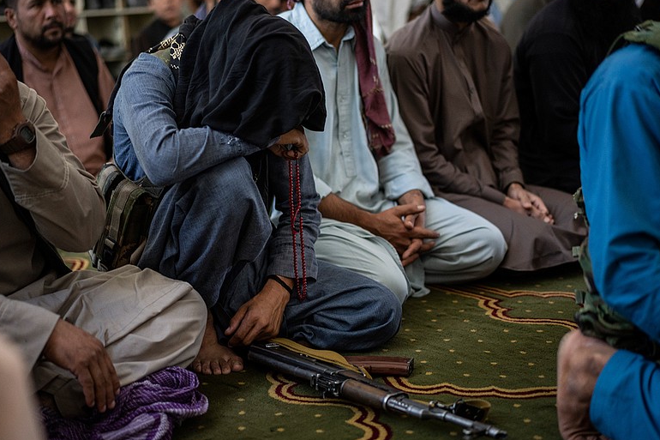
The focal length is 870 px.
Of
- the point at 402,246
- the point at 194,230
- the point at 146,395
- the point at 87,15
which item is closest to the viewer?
the point at 146,395

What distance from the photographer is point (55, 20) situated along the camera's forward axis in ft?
13.3

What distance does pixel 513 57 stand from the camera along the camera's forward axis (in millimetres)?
4239

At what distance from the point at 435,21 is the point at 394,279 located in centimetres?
133

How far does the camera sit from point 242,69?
2.18 meters

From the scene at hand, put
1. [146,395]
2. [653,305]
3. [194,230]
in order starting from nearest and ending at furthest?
[653,305] < [146,395] < [194,230]

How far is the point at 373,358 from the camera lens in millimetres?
2297

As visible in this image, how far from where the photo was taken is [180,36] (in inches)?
94.4

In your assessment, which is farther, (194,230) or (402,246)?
(402,246)

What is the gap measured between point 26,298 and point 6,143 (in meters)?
0.38

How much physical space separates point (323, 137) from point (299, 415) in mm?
1306

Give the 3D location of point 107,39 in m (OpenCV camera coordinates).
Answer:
(-2.08, -1.69, 8.12)

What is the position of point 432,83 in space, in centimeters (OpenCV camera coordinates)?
(42, -56, 356)

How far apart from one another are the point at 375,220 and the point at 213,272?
919 mm

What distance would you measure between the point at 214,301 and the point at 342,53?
1.21m

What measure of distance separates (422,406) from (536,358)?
2.13ft

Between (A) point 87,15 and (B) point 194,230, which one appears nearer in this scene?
(B) point 194,230

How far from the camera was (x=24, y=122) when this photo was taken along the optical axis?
1.82 meters

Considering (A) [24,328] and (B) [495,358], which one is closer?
(A) [24,328]

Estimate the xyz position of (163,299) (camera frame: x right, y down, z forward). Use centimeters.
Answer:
(-40, 19, 210)

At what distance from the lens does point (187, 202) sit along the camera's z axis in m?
2.28

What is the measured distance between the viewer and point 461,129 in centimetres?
357

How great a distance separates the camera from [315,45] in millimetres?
3083
